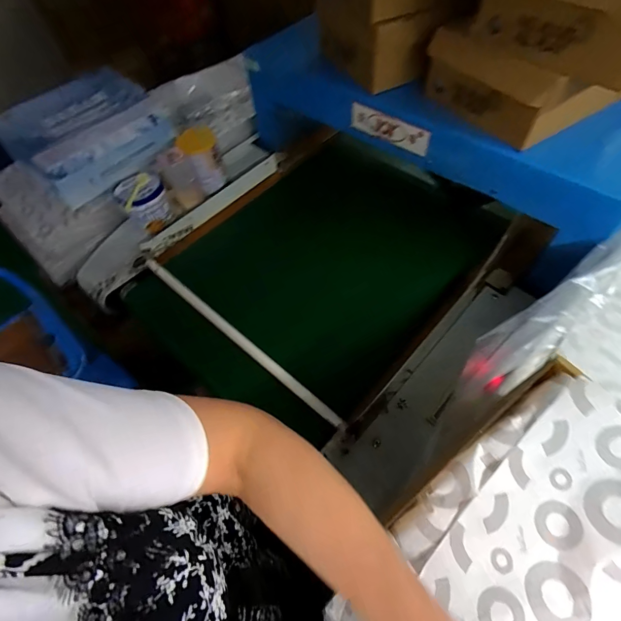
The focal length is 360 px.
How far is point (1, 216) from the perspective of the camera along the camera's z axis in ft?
3.222

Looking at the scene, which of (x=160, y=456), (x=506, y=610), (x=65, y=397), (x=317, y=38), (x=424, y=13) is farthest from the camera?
(x=317, y=38)

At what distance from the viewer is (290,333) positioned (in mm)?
1160

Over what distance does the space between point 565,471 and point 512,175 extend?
0.516 meters

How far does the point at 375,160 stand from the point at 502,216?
36.3cm

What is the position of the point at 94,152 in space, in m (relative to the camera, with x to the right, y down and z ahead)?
(-0.525, -0.384, 0.883)

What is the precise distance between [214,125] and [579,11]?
876mm

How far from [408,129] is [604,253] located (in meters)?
0.403

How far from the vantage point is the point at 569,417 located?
33.6 cm

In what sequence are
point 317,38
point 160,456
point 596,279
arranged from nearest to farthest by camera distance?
point 160,456 < point 596,279 < point 317,38

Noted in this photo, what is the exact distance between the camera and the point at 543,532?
1.025 ft

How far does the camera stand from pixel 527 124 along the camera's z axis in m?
0.575

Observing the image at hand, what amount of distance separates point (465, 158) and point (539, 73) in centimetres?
17.2

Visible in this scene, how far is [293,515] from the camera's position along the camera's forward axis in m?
0.259

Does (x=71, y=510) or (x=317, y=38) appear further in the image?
(x=317, y=38)

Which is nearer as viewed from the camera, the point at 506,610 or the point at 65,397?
the point at 65,397

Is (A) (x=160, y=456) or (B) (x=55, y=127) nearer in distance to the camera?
(A) (x=160, y=456)

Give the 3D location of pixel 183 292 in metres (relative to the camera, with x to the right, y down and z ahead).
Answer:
(-0.283, -0.040, 0.807)

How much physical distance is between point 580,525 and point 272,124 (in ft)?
3.506

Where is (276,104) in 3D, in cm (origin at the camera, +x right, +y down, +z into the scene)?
(-9.2, -55.2, 97.4)

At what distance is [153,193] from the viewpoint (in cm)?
82.5

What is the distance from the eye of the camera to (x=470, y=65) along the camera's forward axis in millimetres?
602

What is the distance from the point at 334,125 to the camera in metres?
1.024
